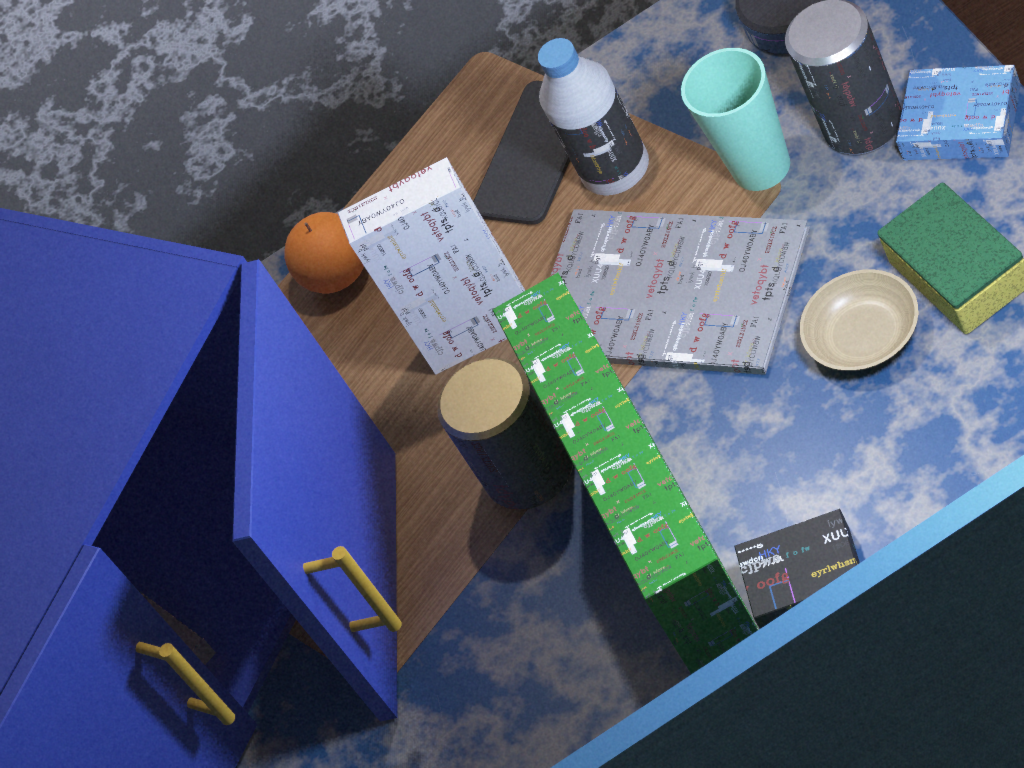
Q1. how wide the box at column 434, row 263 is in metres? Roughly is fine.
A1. Roughly 0.1 metres.

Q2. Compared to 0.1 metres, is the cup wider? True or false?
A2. False.

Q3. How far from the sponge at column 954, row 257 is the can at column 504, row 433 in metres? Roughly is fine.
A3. Roughly 0.4 metres.

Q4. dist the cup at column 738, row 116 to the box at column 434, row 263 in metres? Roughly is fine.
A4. Roughly 0.3 metres.

